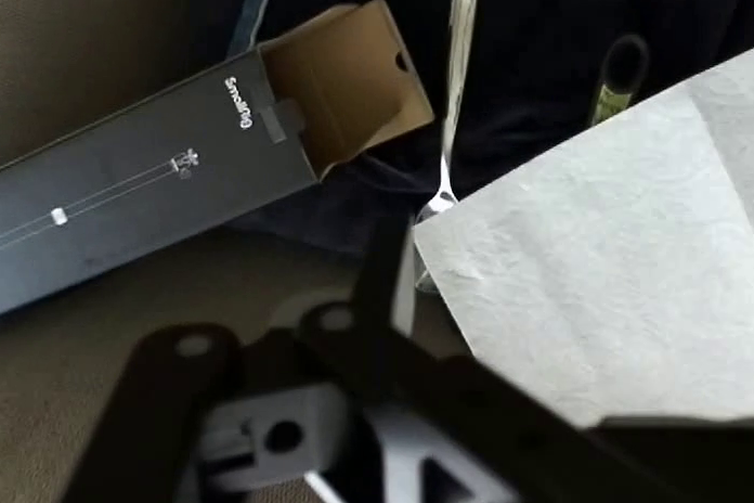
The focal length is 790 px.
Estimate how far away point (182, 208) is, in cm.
48.7
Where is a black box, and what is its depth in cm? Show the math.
Location: (233, 138)
Endpoints: (56, 140), (116, 266)
Span in the image = sqrt((116 - 56)^2 + (266 - 140)^2) = 140 px
Real span ≈ 8.7 cm
Depth = focal length * real span / span in the image = 790 * 8.7 / 140 = 49.1 cm
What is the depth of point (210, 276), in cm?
59.0
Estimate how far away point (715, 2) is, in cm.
45.5
